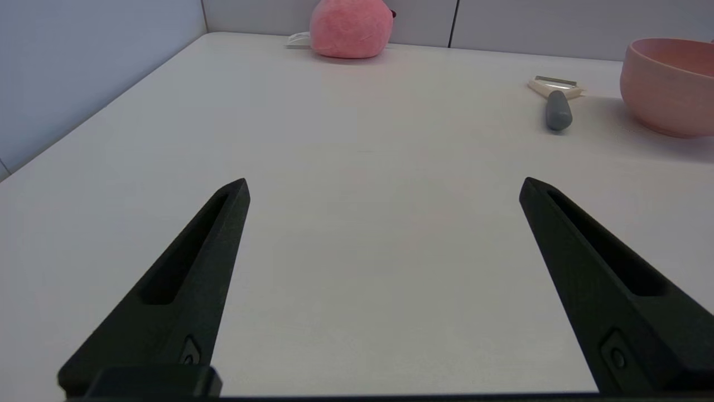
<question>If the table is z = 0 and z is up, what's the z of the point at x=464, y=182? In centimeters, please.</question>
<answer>0 cm</answer>
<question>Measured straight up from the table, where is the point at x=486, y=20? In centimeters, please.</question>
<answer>4 cm</answer>
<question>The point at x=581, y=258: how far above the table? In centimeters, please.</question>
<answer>12 cm</answer>
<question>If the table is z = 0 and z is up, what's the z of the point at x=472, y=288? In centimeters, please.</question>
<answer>0 cm</answer>
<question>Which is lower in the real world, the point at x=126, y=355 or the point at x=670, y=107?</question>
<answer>The point at x=670, y=107</answer>
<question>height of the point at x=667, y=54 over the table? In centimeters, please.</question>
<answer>6 cm</answer>
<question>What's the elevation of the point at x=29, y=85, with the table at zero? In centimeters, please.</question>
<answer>4 cm</answer>
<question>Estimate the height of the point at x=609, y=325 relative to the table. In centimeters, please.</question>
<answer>11 cm</answer>
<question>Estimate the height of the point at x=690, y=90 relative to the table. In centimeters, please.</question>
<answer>6 cm</answer>
